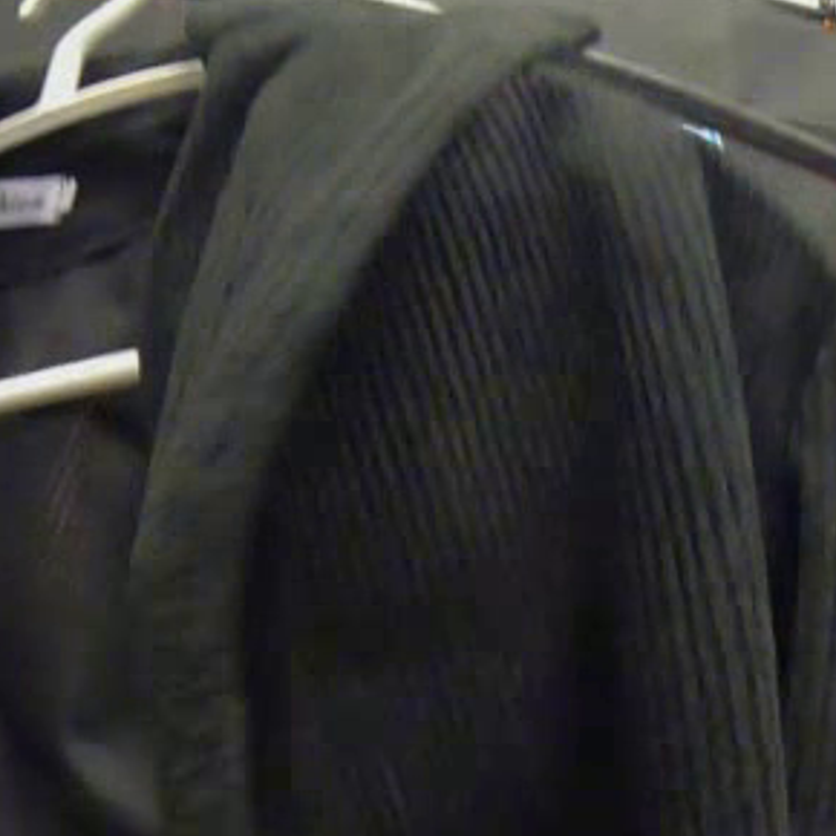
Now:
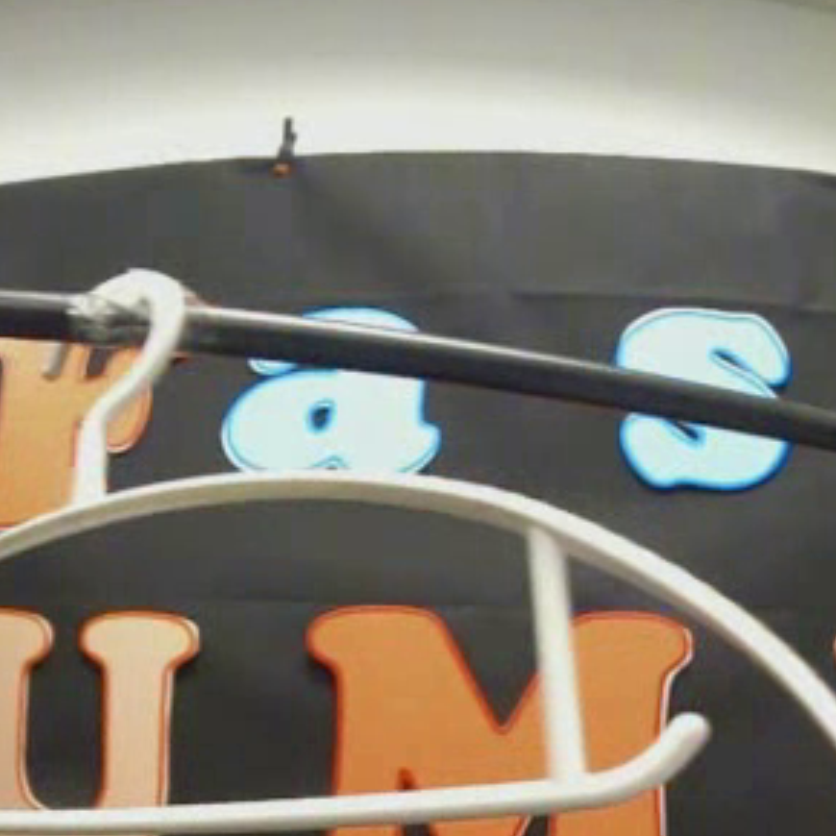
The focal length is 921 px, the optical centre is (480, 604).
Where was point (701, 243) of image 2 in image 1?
[650, 46]
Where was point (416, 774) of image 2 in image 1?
hidden
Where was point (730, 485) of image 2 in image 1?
hidden
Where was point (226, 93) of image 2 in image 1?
out of view
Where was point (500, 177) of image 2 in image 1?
out of view
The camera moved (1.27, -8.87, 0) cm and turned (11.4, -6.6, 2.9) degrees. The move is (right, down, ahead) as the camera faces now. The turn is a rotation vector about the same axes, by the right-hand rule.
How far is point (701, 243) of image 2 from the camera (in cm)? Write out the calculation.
In image 1: (650, 46)
Lens distortion: too large to triangulate
Depth by eye ≈ 104.8 cm
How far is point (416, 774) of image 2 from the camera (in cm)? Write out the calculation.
In image 1: hidden, so can't triangulate
Depth by eye ≈ 89.5 cm
